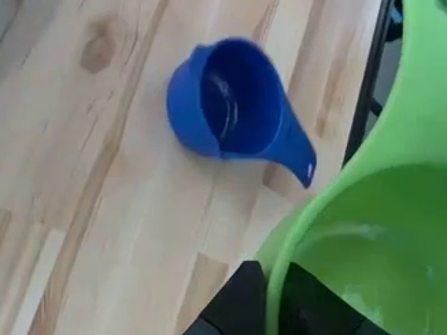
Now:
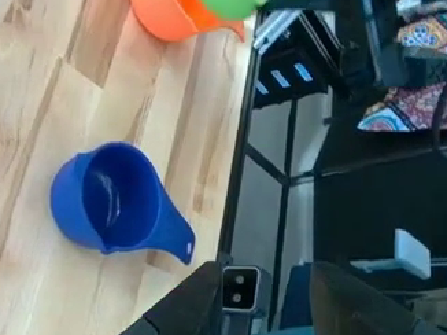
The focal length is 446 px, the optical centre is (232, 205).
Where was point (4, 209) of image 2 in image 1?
[121, 106]
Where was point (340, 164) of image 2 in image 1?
out of view
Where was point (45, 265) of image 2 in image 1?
[159, 170]
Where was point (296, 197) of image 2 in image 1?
hidden
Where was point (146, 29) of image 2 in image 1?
out of view
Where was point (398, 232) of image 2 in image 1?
out of view
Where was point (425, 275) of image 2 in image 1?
out of view
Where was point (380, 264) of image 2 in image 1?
out of view
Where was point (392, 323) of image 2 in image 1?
on the gripper
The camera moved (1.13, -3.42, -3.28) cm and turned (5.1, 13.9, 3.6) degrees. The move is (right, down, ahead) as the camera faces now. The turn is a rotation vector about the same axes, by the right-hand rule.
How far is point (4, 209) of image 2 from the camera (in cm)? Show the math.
Match in image 1: (121, 106)
Lens distortion: small
With the camera's turn undone = (121, 106) rotated by (-5.1, -13.9, -3.6) degrees = (-6, 151)
Disparity in y = 151 - 209 = -58 px
Pixels from centre = 151 - 205 = -54 px
Depth = (focal length · move down - pixels from centre · move ahead) / disparity = (446 · (-3.42) - (-54) · (-3.28)) / (-58) = (-1525.32 - 177.12) / (-58) = -1702.44 / (-58) = 29.4 cm
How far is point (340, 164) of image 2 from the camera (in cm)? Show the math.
Match in image 1: out of view, so can't triangulate
Depth by eye ≈ 259.9 cm
